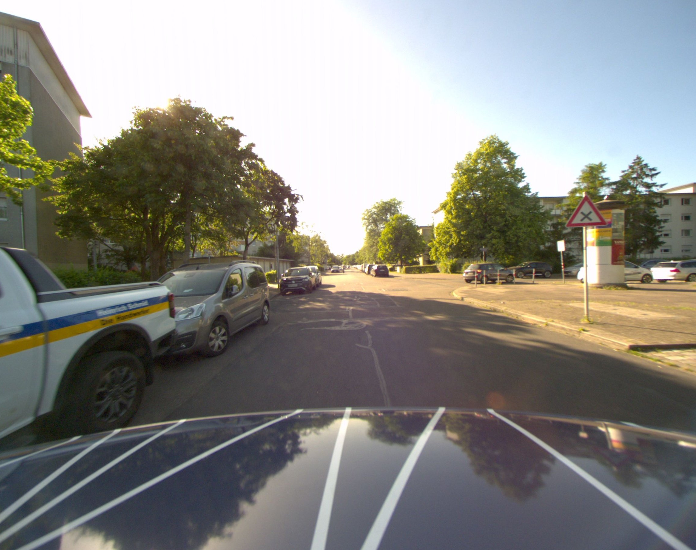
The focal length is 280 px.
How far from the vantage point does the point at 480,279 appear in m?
19.4

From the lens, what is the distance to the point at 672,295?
10405 millimetres

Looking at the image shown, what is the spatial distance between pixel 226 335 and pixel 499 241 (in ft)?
106

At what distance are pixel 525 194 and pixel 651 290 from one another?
72.6 ft

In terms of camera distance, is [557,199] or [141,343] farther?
[557,199]

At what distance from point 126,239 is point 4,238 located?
10911 mm

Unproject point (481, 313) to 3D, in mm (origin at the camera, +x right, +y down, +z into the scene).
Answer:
(4390, 1269, 9105)

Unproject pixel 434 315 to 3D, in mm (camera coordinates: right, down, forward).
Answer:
(2713, 1283, 8700)

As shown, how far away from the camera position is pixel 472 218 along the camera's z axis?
112 ft

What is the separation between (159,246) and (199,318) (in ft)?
78.2

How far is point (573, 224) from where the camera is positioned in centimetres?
640

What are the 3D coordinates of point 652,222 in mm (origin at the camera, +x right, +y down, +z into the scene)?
(43975, -7593, 39627)

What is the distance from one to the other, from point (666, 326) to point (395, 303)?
748 cm

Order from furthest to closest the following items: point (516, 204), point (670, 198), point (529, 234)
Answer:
point (670, 198) → point (516, 204) → point (529, 234)

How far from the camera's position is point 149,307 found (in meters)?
3.33

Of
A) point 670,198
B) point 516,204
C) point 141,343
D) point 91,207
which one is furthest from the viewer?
point 670,198

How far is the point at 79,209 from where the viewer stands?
51.6 feet

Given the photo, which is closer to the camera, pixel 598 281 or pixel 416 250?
pixel 598 281

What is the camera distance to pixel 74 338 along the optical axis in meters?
2.35

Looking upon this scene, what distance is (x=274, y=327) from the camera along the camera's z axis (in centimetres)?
797

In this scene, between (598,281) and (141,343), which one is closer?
(141,343)

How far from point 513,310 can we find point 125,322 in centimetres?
973

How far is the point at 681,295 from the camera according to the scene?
10488 millimetres
